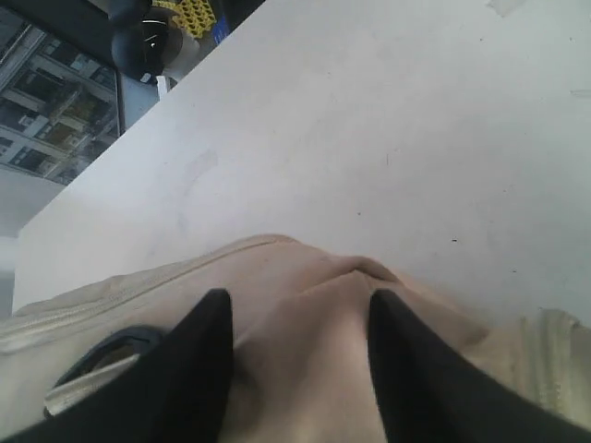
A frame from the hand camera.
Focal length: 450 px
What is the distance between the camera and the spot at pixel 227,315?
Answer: 11.0 cm.
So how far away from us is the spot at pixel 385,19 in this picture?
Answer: 39.1 cm.
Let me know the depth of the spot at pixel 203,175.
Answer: 49.4 cm.
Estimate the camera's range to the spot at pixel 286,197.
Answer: 40.1 cm.
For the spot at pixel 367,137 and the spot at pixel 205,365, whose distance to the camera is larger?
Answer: The spot at pixel 367,137.
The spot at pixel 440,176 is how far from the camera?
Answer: 31.2 cm.
